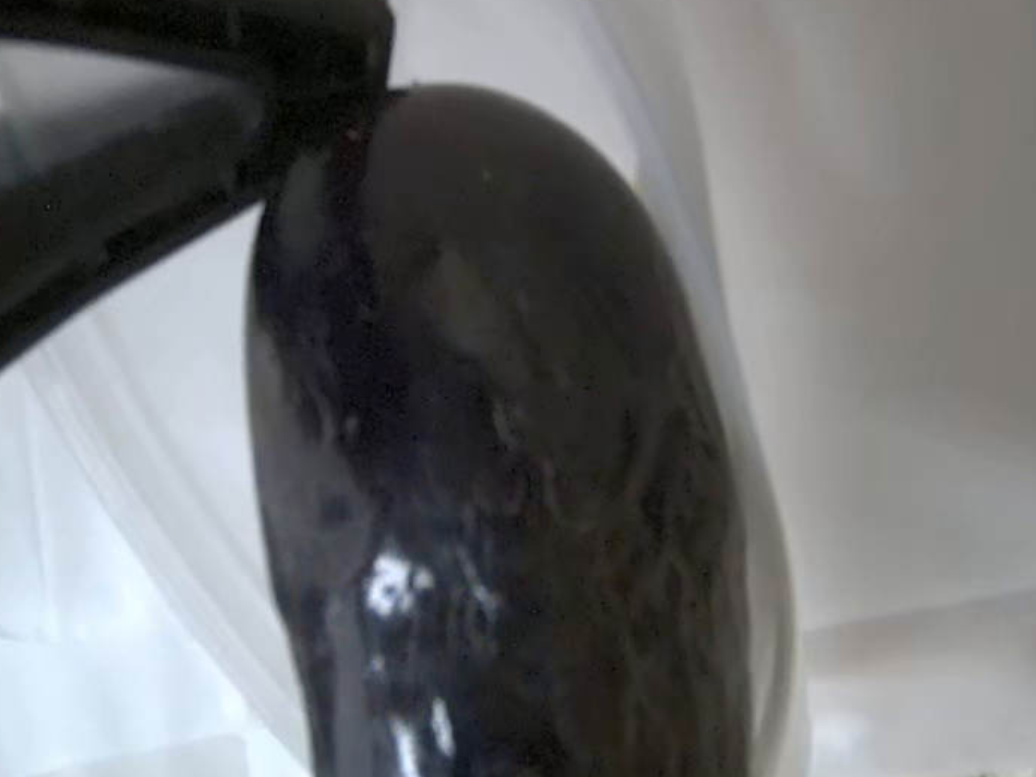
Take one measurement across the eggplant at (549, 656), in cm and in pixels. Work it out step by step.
Physical span: about 3.8 cm
Opposite edges: (301, 690), (755, 628)
Span in pixels = sqrt((755 - 301)^2 + (690 - 628)^2) = 458 px
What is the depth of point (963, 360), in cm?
16.3
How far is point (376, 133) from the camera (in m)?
0.088
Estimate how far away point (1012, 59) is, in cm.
15.6
